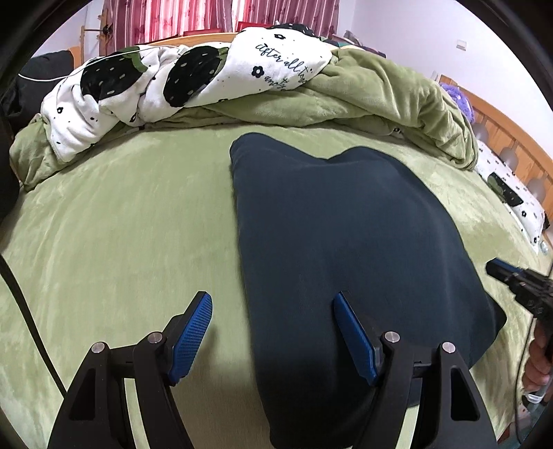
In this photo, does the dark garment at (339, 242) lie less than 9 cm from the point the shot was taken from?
No
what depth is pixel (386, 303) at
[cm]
12.3 cm
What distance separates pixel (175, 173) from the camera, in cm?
28.7 cm
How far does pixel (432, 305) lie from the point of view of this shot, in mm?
115 mm
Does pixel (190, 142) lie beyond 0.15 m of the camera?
Yes
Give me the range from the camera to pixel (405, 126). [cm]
49.2 cm
